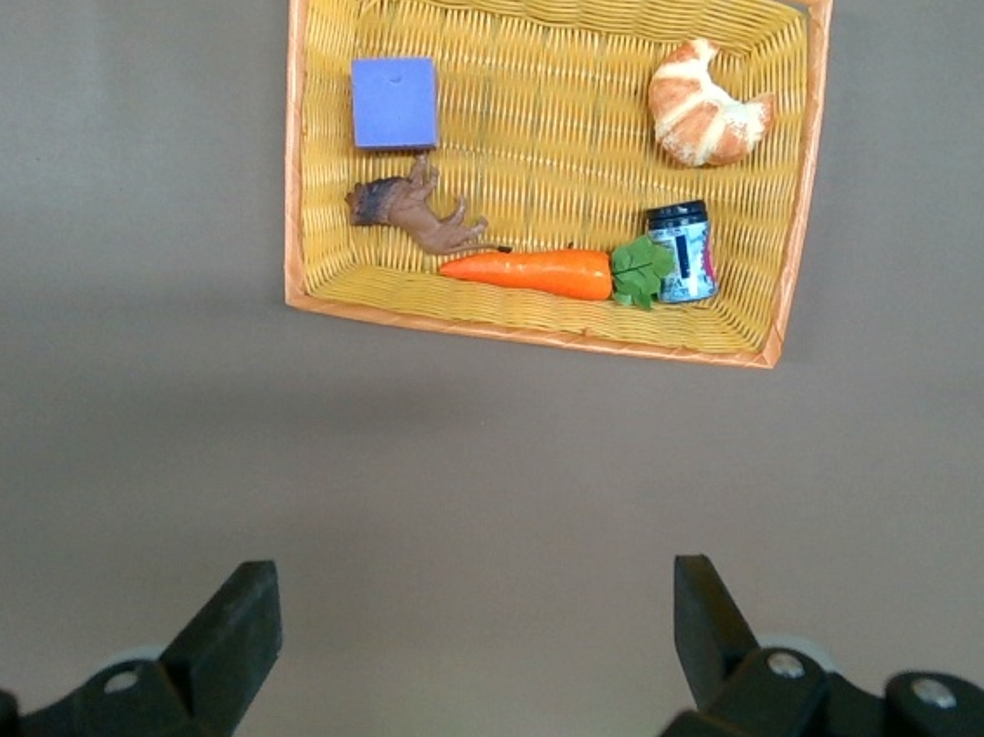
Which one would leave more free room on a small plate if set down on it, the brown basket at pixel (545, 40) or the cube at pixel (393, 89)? the cube
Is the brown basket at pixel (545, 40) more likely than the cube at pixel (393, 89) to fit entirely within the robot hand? no
